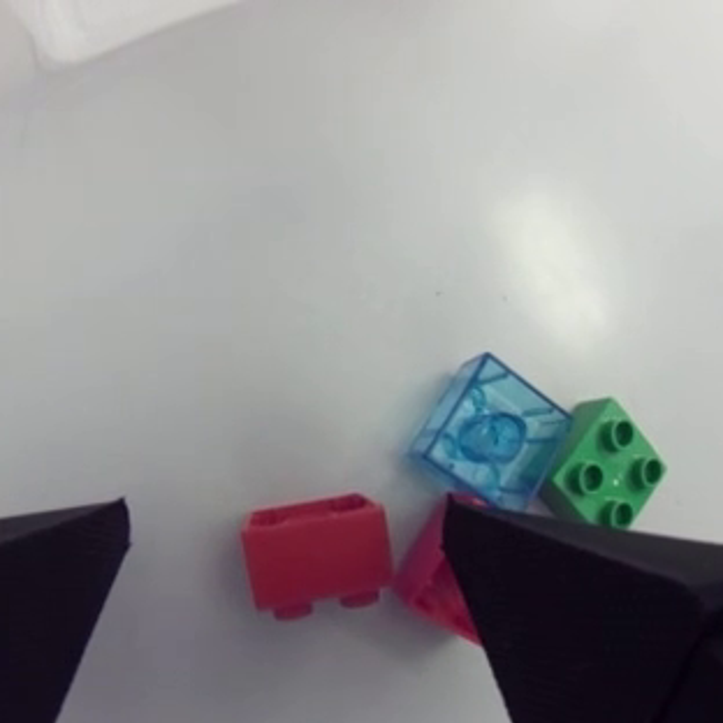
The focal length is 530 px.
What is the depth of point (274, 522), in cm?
11.6
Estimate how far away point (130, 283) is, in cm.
14.8
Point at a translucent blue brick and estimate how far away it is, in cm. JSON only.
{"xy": [487, 439], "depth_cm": 12.4}
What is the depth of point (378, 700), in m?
0.13
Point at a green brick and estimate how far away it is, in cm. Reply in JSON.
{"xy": [608, 473], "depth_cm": 12.4}
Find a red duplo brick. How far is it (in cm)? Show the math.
Pixel: (318, 557)
Edge pixels: (246, 569), (388, 544)
Apparent size = √((388 − 246)² + (569 − 544)²) = 144 px
True size ≈ 3.1 cm
Distance = focal length × true size ÷ apparent size = 530 × 3.1 ÷ 144 = 11.4 cm
